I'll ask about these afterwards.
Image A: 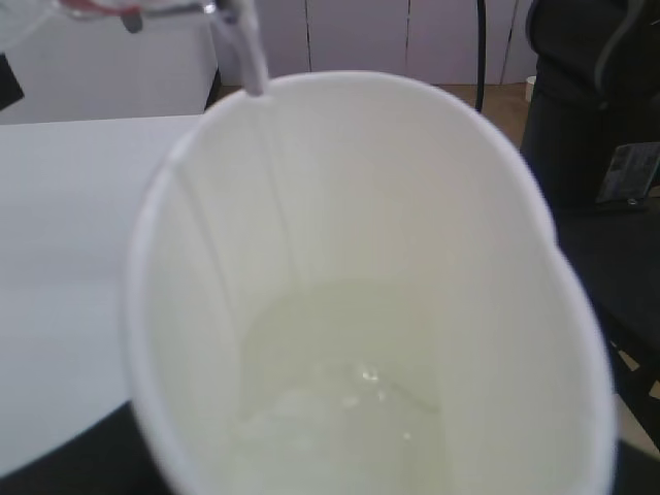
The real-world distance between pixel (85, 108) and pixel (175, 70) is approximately 68 cm.
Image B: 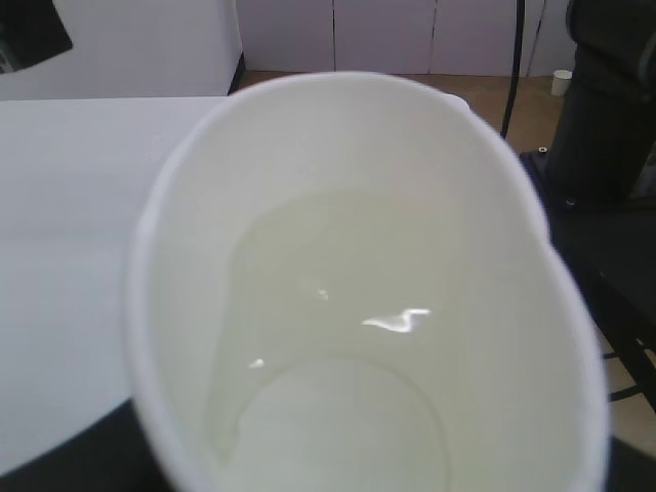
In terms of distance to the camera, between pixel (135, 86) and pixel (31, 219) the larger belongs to pixel (135, 86).
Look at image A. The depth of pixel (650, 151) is 38 cm.
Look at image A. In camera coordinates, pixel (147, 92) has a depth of 145 cm.
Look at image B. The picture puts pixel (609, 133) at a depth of 37 cm.
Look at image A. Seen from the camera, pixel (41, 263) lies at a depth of 41 cm.
